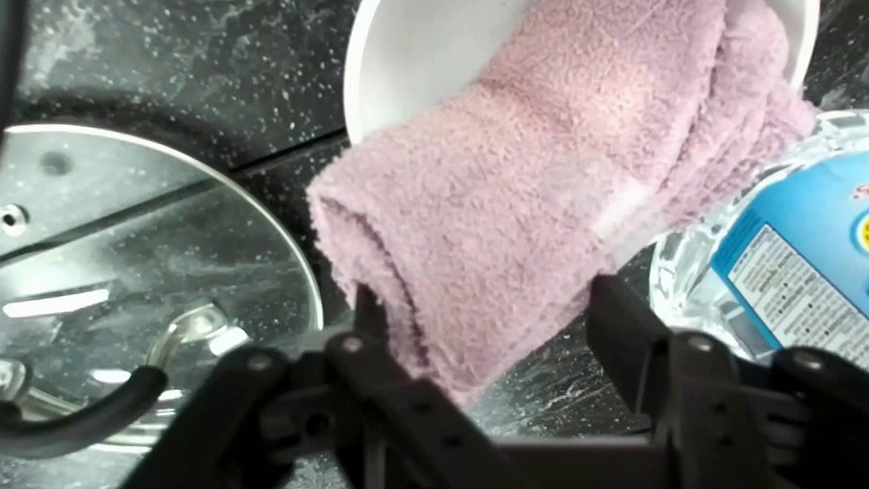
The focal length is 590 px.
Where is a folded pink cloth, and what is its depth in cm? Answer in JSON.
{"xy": [502, 186], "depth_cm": 16.1}
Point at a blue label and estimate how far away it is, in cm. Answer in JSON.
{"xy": [782, 257], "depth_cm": 18.5}
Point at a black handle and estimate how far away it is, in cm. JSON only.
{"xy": [76, 427], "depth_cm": 18.5}
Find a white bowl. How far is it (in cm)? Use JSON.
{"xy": [422, 42], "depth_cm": 17.2}
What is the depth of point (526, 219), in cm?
15.9
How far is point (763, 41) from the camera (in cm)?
14.9
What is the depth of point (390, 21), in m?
0.160
